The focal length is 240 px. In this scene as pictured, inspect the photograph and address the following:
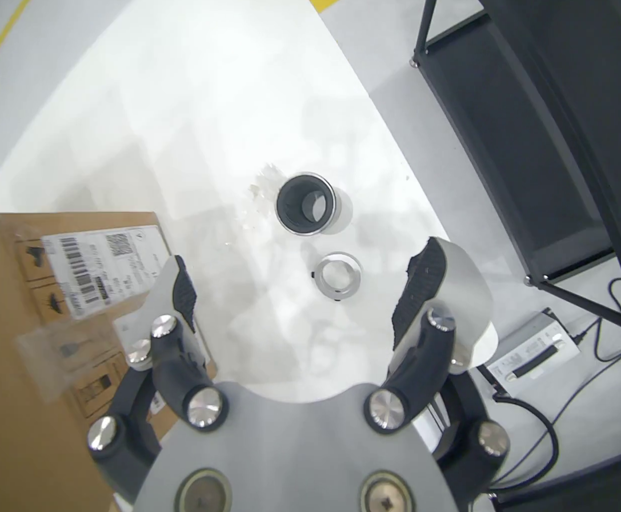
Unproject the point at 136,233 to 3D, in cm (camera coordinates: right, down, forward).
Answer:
(-20.2, -2.6, 26.2)

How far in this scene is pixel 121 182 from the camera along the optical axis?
0.998ft

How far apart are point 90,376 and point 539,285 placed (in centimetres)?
95.0

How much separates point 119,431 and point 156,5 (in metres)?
0.441

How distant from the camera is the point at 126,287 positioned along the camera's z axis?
234 mm

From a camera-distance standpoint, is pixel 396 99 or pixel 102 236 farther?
pixel 396 99

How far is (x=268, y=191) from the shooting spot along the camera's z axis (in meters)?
0.265

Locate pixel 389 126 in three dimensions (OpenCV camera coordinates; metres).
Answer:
(0.253, -0.426, 0.752)

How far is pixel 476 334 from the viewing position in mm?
73

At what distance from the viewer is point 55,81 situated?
30.4 cm

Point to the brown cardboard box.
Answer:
(33,439)

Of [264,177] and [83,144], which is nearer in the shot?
[264,177]

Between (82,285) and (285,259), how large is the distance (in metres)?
0.189

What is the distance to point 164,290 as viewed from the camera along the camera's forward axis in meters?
0.092

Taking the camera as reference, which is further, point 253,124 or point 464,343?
point 253,124

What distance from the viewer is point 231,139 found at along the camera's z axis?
0.263m

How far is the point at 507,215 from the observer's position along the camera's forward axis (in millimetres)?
659

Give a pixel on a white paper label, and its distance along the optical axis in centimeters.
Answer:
(93, 270), 20.7 centimeters

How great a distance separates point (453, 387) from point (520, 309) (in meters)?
0.905
